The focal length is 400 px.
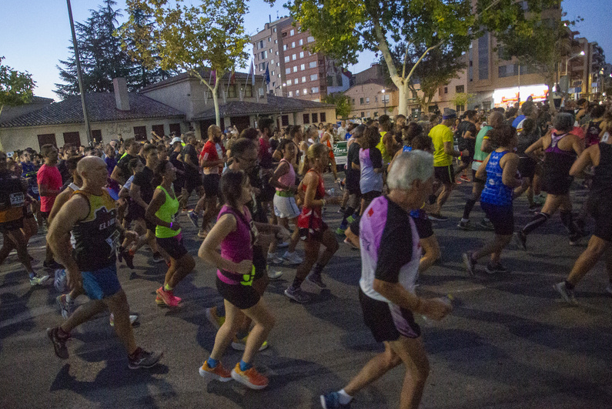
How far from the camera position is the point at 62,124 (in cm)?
2839

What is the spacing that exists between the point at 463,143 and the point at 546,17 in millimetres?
57921

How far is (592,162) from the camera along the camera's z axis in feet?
14.6

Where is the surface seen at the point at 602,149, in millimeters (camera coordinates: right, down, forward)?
(3003, -562, 4287)

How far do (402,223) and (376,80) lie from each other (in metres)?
73.7

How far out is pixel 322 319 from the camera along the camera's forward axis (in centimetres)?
435

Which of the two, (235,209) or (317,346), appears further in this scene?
(317,346)

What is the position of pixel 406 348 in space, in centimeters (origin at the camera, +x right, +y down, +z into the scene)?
(56, 81, 234)

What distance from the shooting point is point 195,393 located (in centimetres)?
324

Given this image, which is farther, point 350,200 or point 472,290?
point 350,200

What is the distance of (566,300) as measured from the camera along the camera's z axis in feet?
14.3

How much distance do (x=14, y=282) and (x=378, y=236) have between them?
6.46 metres

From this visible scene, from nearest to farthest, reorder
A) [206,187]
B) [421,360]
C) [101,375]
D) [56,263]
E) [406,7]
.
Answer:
[421,360] < [101,375] < [56,263] < [206,187] < [406,7]

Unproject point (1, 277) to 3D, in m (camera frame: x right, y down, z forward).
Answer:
(-5.06, 1.21, 6.42)

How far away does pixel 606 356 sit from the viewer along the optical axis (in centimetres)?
349

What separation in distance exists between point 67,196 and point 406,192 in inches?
130

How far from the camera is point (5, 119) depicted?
28178 mm

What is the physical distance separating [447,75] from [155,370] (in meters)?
43.0

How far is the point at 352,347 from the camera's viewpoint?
378 cm

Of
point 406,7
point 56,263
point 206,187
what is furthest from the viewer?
point 406,7

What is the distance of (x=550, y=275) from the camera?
5.16 meters

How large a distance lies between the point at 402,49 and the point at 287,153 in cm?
4078

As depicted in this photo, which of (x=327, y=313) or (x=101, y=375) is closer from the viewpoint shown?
(x=101, y=375)
